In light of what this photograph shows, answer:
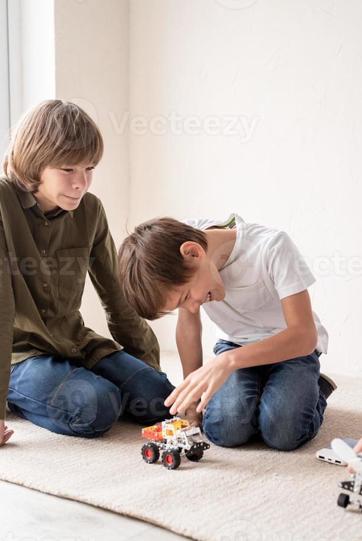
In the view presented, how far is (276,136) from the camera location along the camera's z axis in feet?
6.67

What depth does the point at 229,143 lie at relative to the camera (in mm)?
2138

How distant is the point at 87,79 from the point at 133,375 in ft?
3.93

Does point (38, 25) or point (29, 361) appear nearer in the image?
point (29, 361)

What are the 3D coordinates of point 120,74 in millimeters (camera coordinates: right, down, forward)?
(-223, -717, 2330)

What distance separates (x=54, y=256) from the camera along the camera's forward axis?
1.41 m

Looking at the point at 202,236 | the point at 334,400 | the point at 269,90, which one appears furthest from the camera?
the point at 269,90

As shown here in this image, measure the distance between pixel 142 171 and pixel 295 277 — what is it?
1.28m

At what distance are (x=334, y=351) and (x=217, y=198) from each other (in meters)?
0.65

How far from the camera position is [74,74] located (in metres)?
2.14

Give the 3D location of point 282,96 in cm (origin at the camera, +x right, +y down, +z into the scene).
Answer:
(32, -55, 201)

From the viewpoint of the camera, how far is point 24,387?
1349 mm

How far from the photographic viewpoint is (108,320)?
1.58 metres

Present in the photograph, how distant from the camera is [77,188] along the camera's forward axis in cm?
131

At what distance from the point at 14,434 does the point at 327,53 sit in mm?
1404

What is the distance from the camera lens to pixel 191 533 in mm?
867

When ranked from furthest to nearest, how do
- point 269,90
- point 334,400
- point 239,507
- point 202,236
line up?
point 269,90, point 334,400, point 202,236, point 239,507

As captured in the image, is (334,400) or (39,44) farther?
(39,44)

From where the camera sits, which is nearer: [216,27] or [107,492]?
[107,492]

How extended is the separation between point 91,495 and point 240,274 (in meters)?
0.52

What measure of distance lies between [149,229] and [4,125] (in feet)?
3.87

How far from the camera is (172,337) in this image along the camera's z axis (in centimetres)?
238

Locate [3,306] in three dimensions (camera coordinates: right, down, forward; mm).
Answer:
(-355, 71, 1275)
